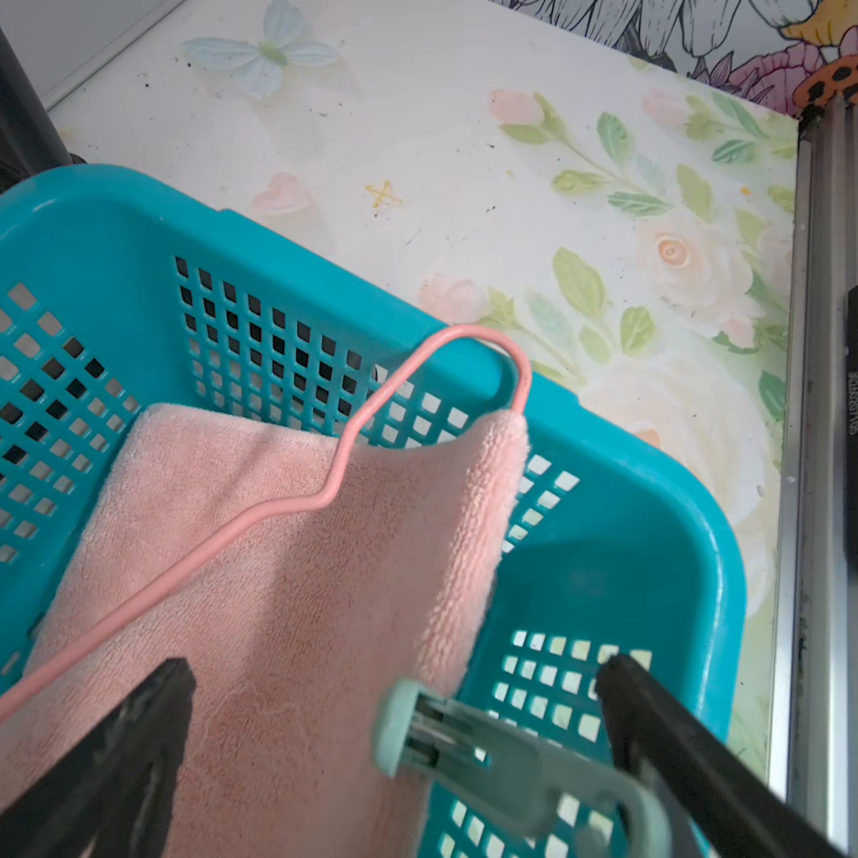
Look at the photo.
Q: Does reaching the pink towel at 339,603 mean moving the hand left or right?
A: Left
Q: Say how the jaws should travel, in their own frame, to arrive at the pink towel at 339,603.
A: Left by 23 mm / down by 46 mm / forward by 63 mm
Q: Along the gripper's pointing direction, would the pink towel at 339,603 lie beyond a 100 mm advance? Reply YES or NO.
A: NO
